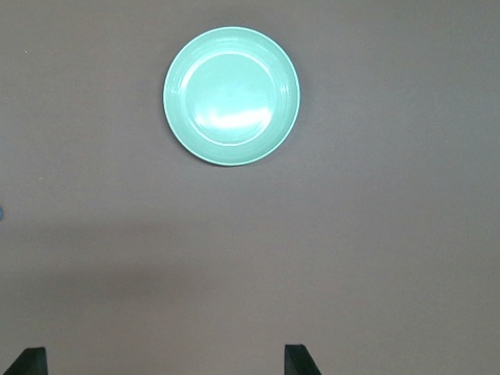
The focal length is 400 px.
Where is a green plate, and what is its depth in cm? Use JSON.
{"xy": [230, 92], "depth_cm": 59.8}
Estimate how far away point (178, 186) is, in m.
0.618
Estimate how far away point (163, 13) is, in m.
0.595
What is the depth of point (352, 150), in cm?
61.1
